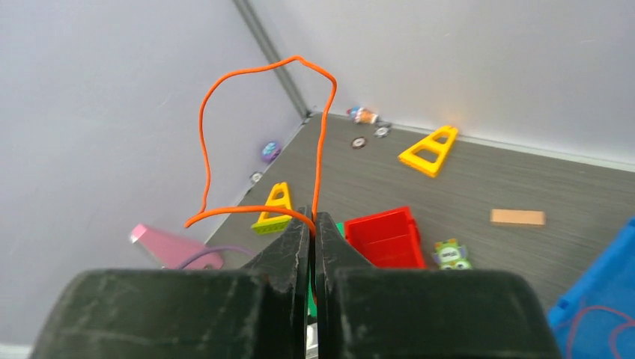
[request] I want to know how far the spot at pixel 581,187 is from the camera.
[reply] 0.54 m.
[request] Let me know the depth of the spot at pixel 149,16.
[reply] 0.66 m.
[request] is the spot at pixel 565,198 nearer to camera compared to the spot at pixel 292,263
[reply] No.
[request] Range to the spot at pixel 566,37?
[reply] 0.45 m.
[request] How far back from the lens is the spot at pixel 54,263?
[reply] 0.66 m.
